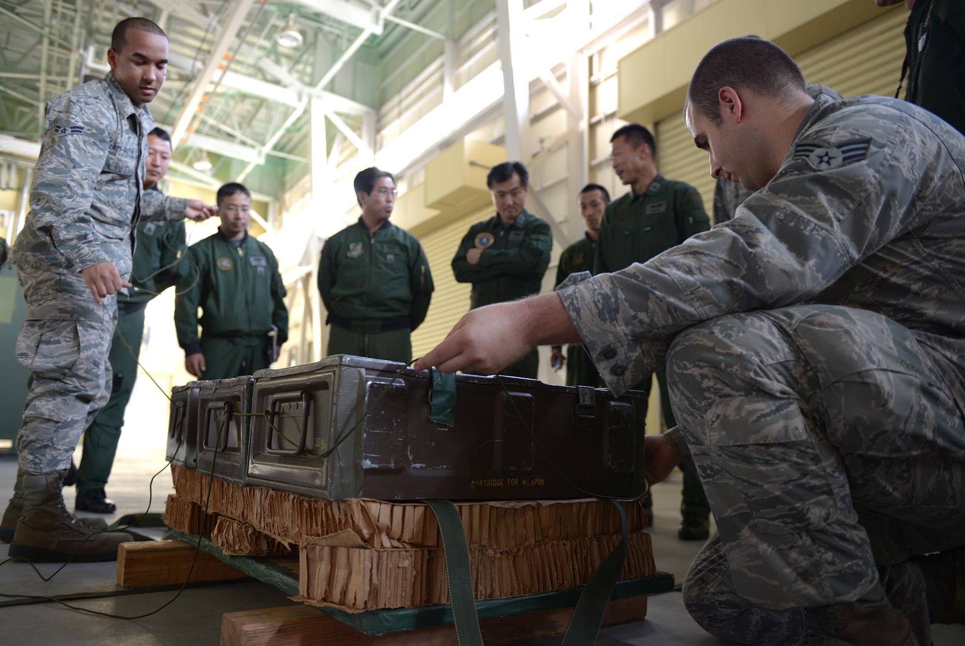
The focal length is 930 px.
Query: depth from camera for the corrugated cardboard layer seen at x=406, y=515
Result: 1.55 m.
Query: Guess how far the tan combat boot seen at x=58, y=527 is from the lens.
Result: It's roughly 2.44 m from the lens.
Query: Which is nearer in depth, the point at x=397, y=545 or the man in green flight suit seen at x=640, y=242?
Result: Closer: the point at x=397, y=545
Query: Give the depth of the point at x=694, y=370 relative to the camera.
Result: The depth is 1.50 m.
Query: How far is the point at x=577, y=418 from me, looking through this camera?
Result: 1.89 m.
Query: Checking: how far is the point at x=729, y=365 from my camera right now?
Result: Approximately 1.45 m.
